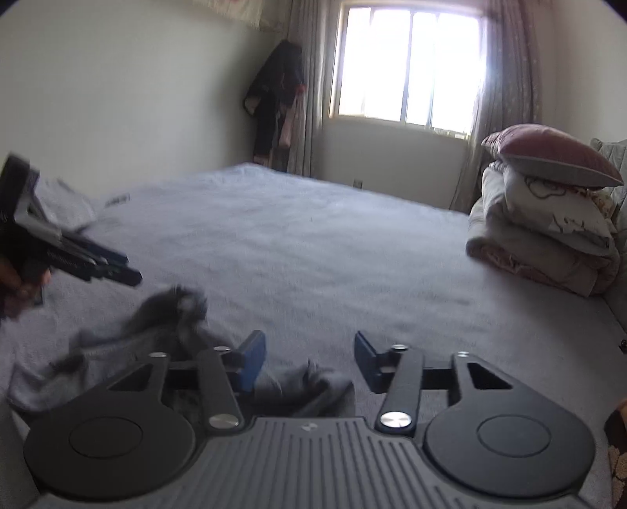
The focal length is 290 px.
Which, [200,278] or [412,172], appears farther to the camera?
[412,172]

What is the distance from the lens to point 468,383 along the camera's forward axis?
0.066 m

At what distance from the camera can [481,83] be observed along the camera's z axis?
63.42 inches

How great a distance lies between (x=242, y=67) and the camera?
6.817ft

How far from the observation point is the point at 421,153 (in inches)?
84.76

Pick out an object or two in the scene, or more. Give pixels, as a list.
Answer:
- grey garment (129, 340)

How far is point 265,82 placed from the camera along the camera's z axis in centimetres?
209.1

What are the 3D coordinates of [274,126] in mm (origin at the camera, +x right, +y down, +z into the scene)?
(-306, -1195, 2302)

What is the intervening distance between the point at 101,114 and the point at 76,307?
1.622m

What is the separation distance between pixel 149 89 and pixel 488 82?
8.056 feet

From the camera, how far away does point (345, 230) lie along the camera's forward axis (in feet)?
2.768

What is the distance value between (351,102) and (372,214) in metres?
1.838

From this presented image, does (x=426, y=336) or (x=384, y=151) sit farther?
(x=384, y=151)

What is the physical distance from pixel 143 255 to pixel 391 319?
529mm

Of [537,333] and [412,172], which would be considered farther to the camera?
[412,172]

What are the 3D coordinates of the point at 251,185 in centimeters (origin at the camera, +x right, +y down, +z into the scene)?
(-29.5, -39.8, 139.8)

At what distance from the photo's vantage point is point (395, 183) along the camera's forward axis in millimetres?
2339

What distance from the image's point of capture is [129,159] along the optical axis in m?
1.579
